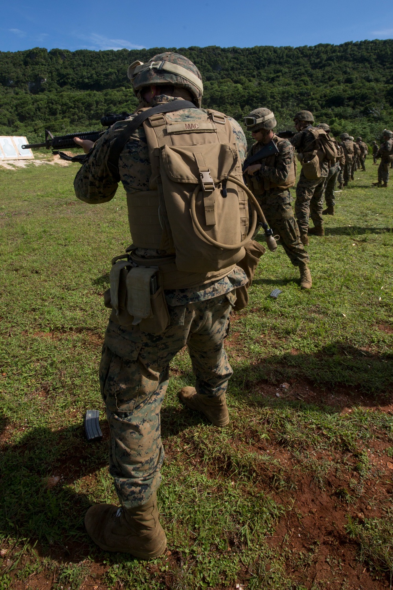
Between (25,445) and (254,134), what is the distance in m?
4.05

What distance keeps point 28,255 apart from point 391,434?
17.8ft

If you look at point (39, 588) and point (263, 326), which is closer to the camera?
point (39, 588)

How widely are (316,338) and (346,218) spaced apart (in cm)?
568

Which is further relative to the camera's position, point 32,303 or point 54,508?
point 32,303

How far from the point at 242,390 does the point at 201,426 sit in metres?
0.49

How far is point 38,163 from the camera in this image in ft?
62.8

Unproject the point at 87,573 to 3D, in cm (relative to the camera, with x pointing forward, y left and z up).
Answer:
(166, 52, -133)

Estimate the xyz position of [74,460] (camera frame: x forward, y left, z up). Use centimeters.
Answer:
(221, 78, -106)

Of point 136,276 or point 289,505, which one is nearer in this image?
point 136,276

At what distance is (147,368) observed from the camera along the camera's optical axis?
154 cm

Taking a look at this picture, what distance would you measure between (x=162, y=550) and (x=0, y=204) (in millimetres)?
9947

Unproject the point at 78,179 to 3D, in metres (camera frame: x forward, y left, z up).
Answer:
(1.68, 0.57, 0.56)

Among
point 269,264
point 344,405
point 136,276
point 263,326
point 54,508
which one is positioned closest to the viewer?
point 136,276

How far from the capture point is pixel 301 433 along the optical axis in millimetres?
2338

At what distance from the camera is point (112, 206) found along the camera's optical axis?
9.29 meters

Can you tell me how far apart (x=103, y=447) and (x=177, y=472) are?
53 centimetres

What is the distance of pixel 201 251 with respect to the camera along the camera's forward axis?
1338 mm

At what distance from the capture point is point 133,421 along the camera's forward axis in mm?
1554

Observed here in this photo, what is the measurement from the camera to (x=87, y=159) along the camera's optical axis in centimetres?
163

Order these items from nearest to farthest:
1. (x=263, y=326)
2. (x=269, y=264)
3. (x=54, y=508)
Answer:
(x=54, y=508)
(x=263, y=326)
(x=269, y=264)

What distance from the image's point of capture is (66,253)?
18.6 feet

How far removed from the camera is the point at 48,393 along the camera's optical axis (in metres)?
2.74
